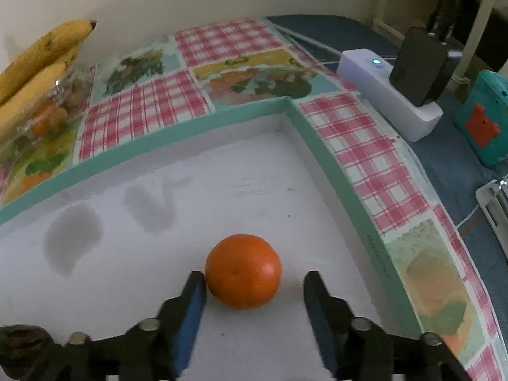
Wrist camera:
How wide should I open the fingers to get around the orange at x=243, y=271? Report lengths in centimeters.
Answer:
Somewhere near 3.4 cm.
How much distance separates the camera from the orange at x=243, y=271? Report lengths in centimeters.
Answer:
The orange at x=243, y=271 sits about 10.1 cm away.
